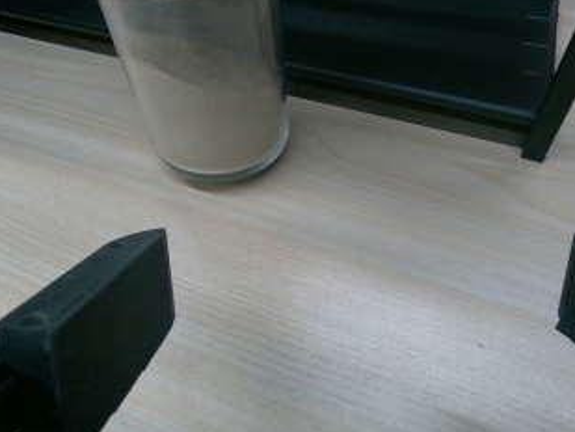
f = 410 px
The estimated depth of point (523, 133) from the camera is 26.7cm.
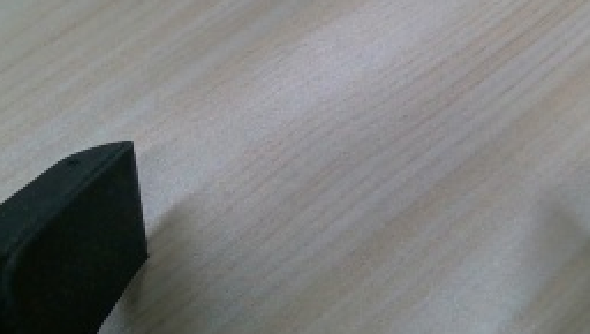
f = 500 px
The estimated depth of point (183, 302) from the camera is 13.2cm.
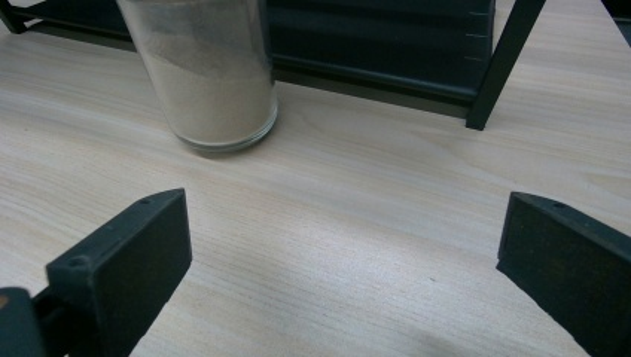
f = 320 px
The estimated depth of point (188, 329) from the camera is 16.0cm.
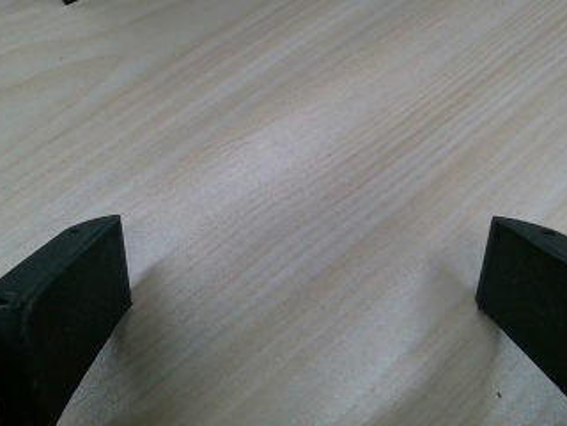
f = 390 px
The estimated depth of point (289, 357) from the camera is 12.6cm.
